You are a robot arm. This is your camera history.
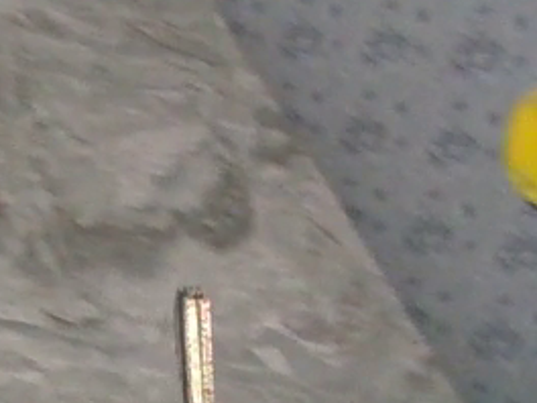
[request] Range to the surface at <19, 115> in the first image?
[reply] 0.468 m or so.
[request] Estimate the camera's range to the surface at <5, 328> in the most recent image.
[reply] The surface at <5, 328> in the most recent image sits about 0.375 m away.
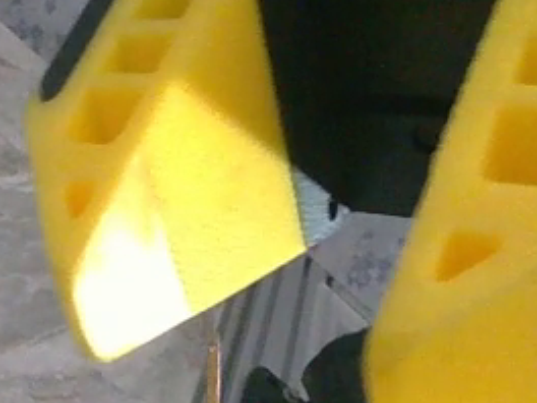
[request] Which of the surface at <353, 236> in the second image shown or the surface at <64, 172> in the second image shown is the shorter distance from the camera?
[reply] That would be the surface at <64, 172> in the second image shown.
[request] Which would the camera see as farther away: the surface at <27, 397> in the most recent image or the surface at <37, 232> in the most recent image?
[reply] It's the surface at <37, 232> in the most recent image.
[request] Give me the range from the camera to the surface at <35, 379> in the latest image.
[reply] It's 0.454 m away.
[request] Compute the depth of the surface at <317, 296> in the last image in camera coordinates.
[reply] Around 0.785 m.
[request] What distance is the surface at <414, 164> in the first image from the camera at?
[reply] 0.757 m, roughly.
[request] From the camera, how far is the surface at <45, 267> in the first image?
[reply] Its depth is about 0.419 m.
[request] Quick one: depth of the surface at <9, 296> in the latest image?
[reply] Depth: 0.481 m.
